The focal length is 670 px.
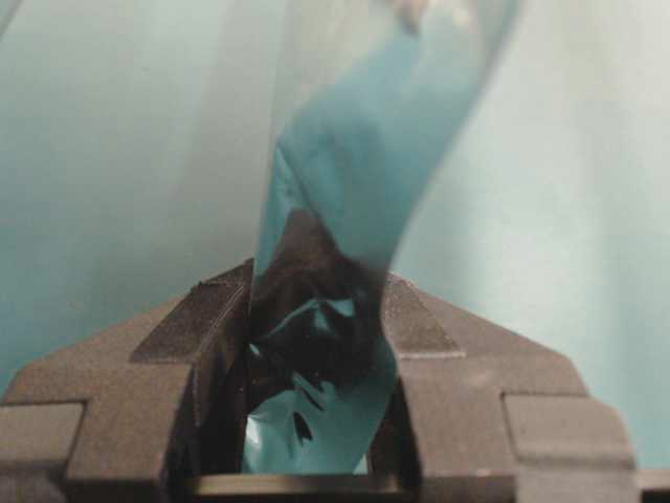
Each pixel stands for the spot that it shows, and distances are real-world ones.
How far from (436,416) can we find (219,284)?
5.7 cm

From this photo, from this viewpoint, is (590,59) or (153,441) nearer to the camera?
(153,441)

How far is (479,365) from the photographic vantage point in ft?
0.283

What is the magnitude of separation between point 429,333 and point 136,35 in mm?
188

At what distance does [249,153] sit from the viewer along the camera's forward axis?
0.686 ft

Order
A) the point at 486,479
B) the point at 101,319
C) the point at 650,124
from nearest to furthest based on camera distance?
the point at 486,479, the point at 101,319, the point at 650,124

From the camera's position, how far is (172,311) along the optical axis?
0.108 meters

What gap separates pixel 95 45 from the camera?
23.6 centimetres

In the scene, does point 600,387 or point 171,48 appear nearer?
point 600,387

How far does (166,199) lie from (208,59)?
0.062 metres

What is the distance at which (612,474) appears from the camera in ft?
0.232

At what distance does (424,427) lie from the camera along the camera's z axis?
76 mm

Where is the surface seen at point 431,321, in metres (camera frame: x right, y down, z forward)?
(0.017, 0.011, 0.102)

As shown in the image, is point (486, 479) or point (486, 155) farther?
point (486, 155)

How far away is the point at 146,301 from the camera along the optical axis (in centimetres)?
17.9

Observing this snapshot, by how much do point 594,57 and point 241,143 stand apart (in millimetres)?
140

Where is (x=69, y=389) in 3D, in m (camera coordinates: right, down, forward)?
(-0.031, 0.018, 0.082)

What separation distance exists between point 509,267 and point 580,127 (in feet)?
0.223

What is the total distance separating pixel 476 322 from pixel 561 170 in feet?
0.432

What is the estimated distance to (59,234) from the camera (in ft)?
0.622

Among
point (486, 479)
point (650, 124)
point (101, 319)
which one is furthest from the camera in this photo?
point (650, 124)

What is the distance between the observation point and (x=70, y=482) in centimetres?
6.9

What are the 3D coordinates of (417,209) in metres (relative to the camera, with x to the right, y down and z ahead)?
(0.029, -0.012, 0.208)
